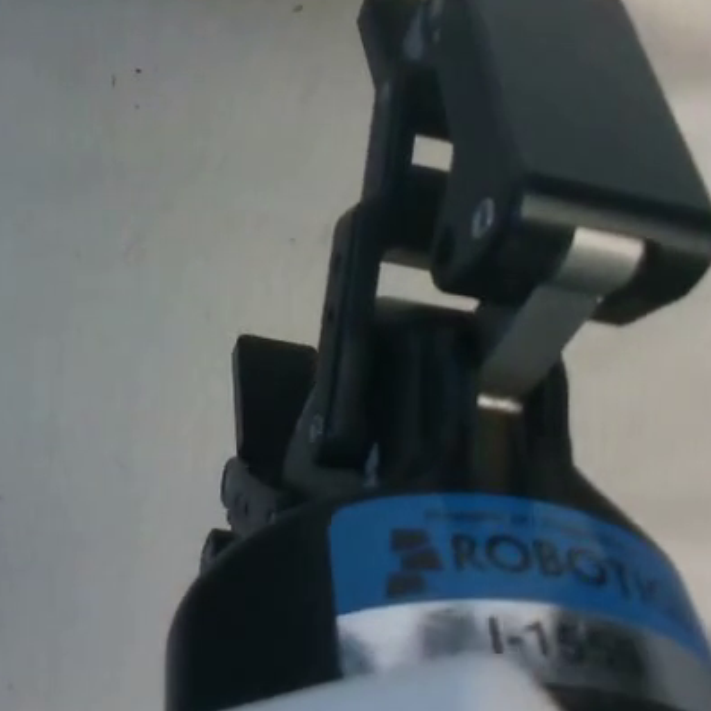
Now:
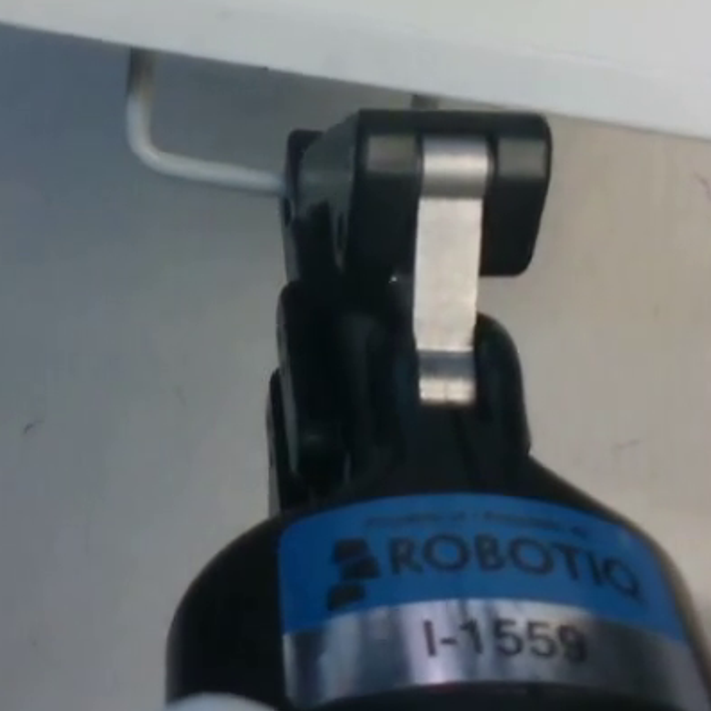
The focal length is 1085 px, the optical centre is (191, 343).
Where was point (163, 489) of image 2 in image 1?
[115, 546]
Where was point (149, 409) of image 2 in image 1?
[94, 480]
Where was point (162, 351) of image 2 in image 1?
[101, 430]
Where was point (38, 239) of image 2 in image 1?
out of view
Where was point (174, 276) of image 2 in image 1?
[105, 364]
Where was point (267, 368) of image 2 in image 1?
[199, 436]
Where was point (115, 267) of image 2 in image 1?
[50, 361]
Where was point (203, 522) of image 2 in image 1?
[153, 570]
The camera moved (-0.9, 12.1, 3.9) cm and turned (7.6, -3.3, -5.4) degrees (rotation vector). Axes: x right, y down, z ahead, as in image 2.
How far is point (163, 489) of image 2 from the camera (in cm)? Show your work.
In image 1: (115, 546)
Lens distortion: small
With the camera's turn undone = (115, 546) rotated by (-7.6, 3.3, 5.4) degrees = (150, 693)
Shift in y = 693 - 489 = 204 px
Pixels from centre = 693 - 343 = 350 px
Depth = (focal length · move down - pixels from centre · move ahead) / shift = (1085 · 12.1 - 350 · 3.9) / 204 = (13128.5 - 1365) / 204 = 11763.5 / 204 = 57.7 cm
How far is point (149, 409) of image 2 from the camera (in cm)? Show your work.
In image 1: (94, 480)
Lens distortion: small
With the camera's turn undone = (94, 480) rotated by (-7.6, 3.3, 5.4) degrees = (135, 621)
Shift in y = 621 - 409 = 212 px
Pixels from centre = 621 - 343 = 278 px
Depth = (focal length · move down - pixels from centre · move ahead) / shift = (1085 · 12.1 - 278 · 3.9) / 212 = (13128.5 - 1084.2) / 212 = 12044.3 / 212 = 56.8 cm
